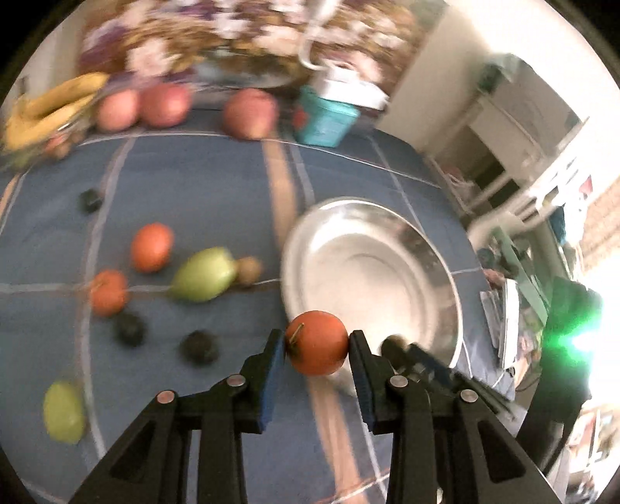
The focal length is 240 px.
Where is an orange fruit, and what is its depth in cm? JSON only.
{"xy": [317, 343], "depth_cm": 11.1}
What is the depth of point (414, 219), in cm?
36.6
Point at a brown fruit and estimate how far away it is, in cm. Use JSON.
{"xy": [248, 270], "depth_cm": 18.9}
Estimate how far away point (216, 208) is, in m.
0.22
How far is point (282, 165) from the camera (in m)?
0.28
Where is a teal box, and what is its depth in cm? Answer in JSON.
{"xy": [323, 120], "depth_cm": 30.2}
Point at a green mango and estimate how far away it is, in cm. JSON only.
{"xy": [204, 280], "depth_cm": 16.3}
